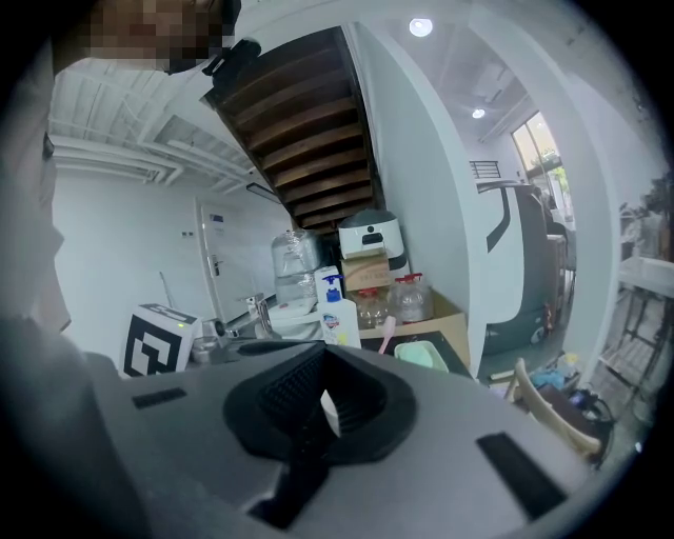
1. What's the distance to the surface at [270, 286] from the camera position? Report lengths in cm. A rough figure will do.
It's 336 centimetres away.
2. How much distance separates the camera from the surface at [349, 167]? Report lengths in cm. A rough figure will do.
It's about 168 centimetres away.
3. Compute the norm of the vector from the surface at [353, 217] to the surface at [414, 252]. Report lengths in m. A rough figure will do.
Best guess: 0.57 metres.
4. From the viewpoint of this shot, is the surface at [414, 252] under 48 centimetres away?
no
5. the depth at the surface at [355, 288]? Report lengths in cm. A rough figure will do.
It's 104 centimetres away.
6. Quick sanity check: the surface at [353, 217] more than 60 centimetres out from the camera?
yes
